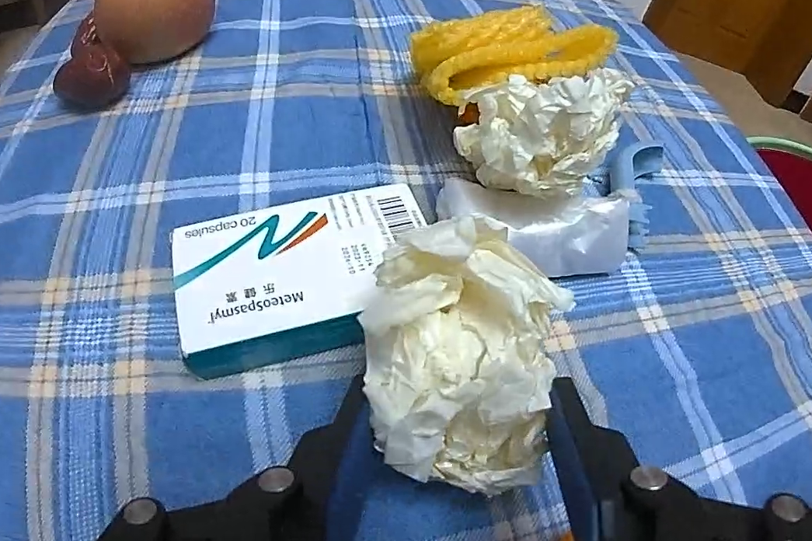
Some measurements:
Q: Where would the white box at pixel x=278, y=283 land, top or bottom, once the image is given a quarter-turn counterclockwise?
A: Bottom
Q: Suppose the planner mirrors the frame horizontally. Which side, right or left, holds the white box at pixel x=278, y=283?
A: Right
